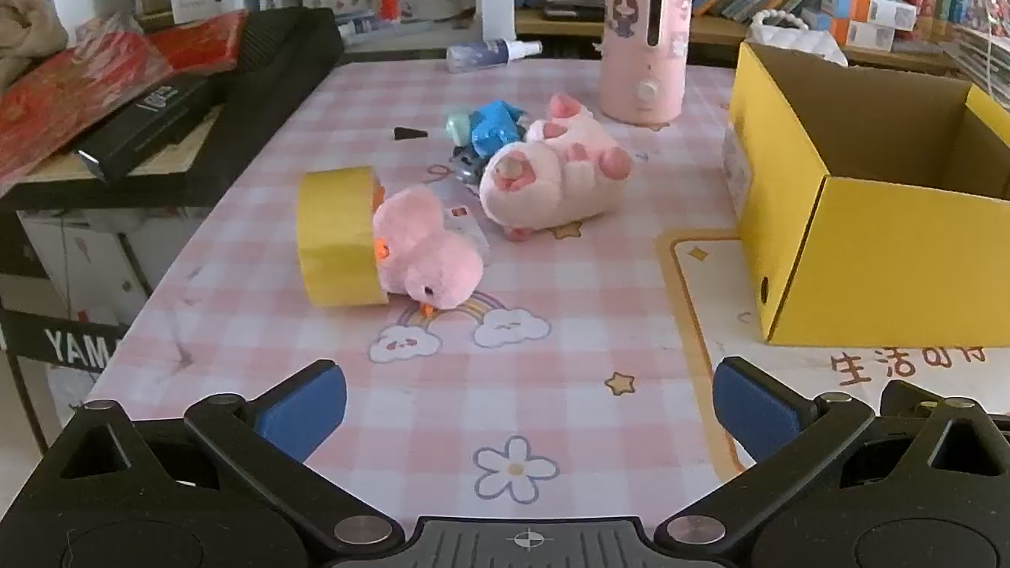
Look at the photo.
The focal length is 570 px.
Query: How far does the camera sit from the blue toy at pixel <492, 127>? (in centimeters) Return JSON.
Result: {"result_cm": 40}
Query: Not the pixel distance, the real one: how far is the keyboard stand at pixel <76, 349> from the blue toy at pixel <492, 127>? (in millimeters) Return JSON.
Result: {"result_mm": 993}
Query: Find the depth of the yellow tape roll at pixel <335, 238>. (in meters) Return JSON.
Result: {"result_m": 0.30}
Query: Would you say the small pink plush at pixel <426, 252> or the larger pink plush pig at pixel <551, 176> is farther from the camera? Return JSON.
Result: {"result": "larger pink plush pig"}
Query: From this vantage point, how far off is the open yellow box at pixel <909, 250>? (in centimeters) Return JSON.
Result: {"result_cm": 27}
